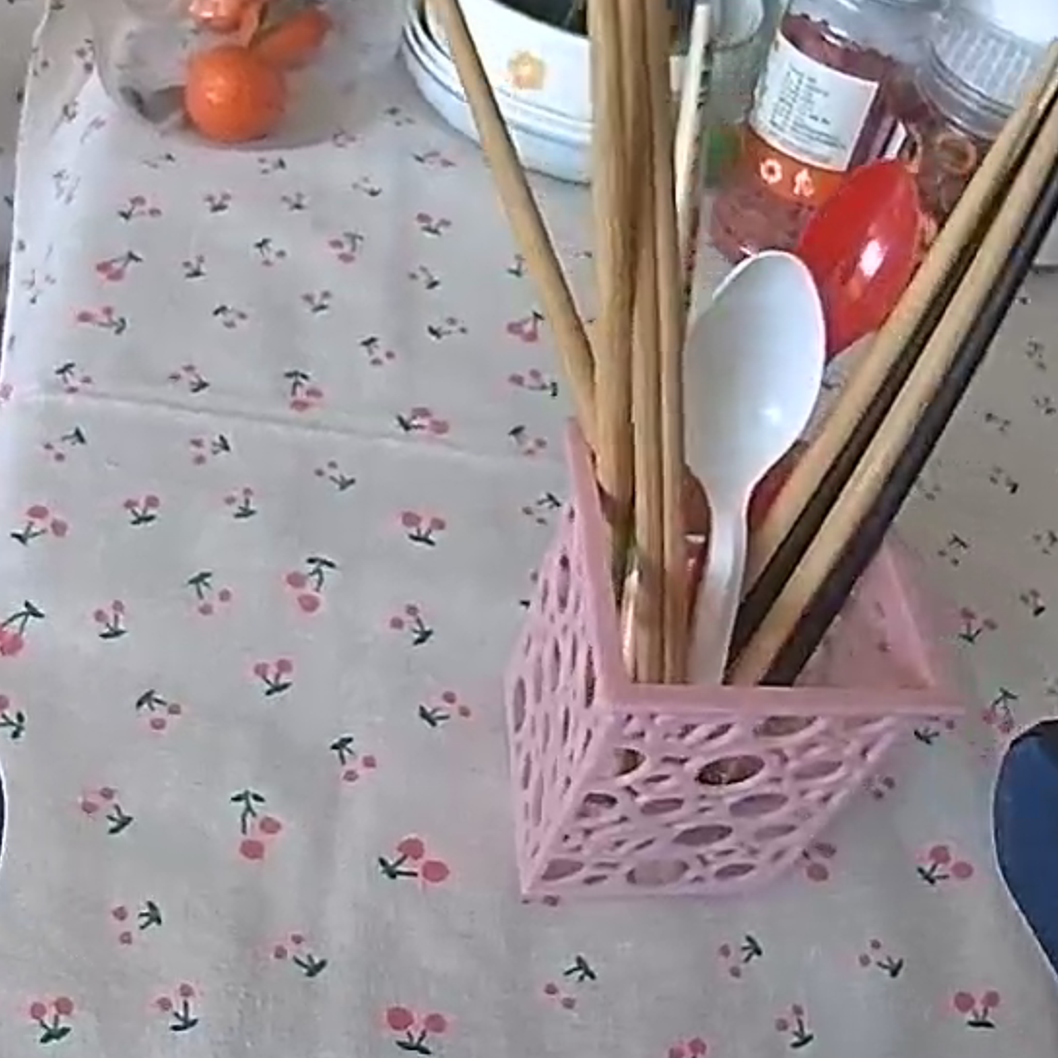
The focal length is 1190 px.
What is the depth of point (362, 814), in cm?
29.4
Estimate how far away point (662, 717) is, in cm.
22.7
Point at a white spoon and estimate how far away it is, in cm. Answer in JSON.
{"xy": [752, 352], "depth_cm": 25.6}
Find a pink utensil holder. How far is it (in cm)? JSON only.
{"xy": [633, 781], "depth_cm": 24.4}
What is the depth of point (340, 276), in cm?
44.3
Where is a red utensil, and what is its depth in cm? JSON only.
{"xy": [859, 247], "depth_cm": 26.4}
